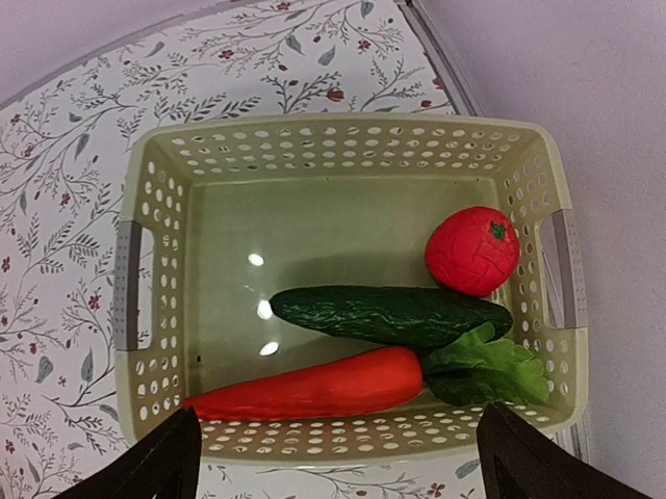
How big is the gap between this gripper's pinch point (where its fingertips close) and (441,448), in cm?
11.5

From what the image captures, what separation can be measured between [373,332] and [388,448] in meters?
0.079

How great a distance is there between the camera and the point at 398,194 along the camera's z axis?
0.937 feet

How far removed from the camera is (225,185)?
11.22 inches

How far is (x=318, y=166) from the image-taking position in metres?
0.271

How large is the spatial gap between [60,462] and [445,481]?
358mm

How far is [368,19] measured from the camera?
1.093 ft

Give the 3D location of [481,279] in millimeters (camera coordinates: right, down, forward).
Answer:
(96, 21, 218)

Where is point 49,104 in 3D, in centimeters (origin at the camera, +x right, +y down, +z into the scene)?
(-34.5, -17.3, 30.8)

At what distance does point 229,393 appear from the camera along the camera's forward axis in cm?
22.8

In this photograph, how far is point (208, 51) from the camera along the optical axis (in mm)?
320

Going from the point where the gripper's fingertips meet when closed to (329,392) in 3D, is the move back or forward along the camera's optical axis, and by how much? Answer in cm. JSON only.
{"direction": "forward", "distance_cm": 12.5}

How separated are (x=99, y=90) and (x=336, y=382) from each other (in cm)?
38.4

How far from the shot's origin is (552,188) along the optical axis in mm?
210

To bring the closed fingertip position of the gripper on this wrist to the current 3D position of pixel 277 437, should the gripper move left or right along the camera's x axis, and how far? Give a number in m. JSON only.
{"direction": "left", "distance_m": 0.038}

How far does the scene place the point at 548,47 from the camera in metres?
0.227

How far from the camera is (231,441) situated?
7.63 inches

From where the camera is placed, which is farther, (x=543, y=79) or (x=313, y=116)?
(x=543, y=79)

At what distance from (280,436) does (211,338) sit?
0.315 ft

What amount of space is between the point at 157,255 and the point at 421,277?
19.7cm

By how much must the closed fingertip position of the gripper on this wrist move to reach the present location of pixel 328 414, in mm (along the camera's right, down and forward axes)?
(-5, 60, 128)

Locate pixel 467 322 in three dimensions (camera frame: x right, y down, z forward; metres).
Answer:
(0.088, 0.050, 0.220)

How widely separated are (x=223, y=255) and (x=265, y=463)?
0.162 meters

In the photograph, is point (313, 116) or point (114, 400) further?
point (114, 400)

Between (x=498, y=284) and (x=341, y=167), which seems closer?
(x=498, y=284)
